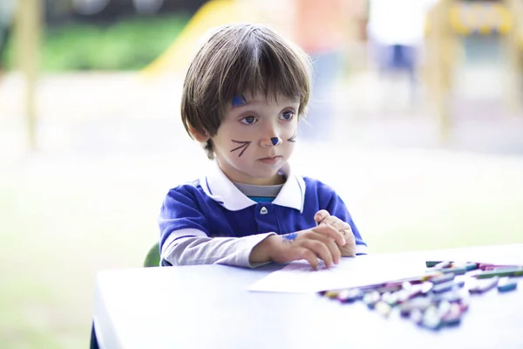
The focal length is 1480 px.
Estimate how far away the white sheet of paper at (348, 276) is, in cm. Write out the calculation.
Edge pixels: (251, 284), (427, 268)
Real size ≈ 20.3 cm
Size in pixels = √((427 - 251)² + (284 - 268)²) = 177 px
Distance from the camera = focal length · real size / size in pixels = 1480 · 20.3 / 177 = 169.7 cm
